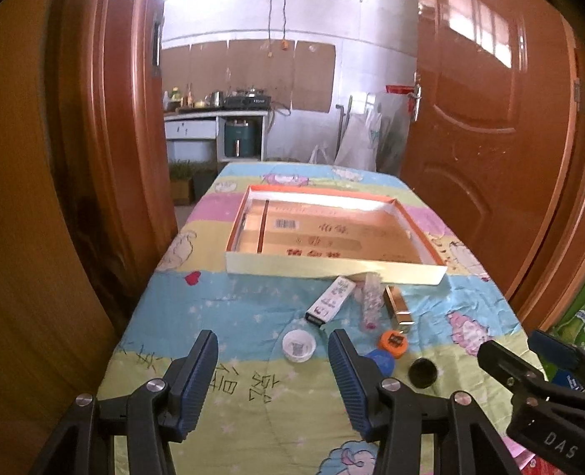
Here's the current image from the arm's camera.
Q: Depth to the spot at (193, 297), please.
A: 10 inches.
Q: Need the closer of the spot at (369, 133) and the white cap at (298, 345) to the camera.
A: The white cap at (298, 345).
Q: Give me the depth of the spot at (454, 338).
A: 10 inches.
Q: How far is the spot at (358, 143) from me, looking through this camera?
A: 59 inches.
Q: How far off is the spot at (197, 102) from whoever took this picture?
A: 74 inches.
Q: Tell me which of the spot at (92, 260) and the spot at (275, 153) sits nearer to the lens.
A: The spot at (92, 260).
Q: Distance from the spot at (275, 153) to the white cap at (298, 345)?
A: 83 inches.
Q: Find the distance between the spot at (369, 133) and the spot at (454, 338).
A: 58 inches.
